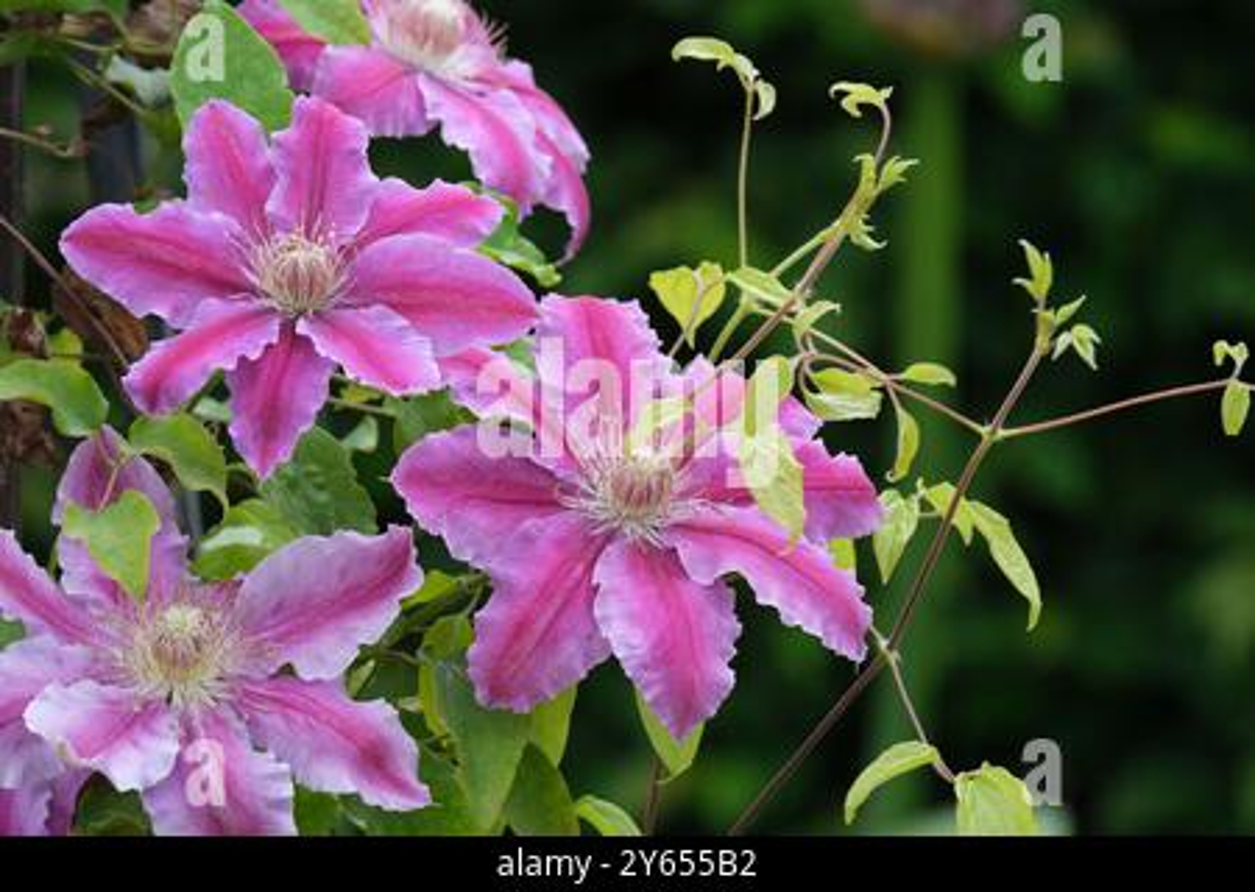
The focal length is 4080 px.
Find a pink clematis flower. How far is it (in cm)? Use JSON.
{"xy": [628, 522], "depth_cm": 126.6}
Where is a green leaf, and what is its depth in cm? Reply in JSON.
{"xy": [481, 745], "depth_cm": 125.8}
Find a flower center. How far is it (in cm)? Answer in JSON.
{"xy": [179, 653], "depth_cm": 122.9}
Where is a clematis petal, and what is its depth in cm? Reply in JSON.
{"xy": [776, 572], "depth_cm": 125.2}
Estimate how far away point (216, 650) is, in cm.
124.0
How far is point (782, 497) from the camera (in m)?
1.203
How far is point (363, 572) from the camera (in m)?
1.233
